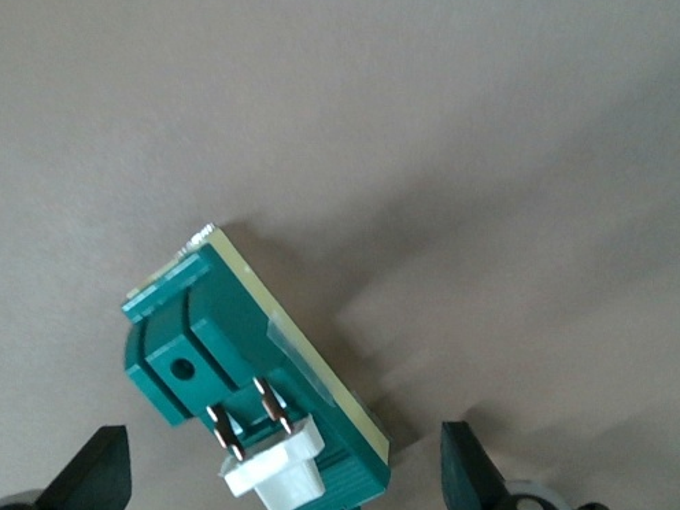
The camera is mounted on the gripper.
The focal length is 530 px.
how far away is the point at [509, 185] from the point at [156, 121]
[centimeters] Tell me briefly.
=> Estimated: 13.6 cm.
What's the camera-distance offset of the point at [387, 300] beyond the point at [158, 332], in centimeters? Answer in a sentence.
=> The point at [387, 300] sits 3.1 cm further back.
Can you tell how far the point at [587, 340] is from the camera, in centimeters? Answer in a sentence.
=> I'd say 21.2 cm.
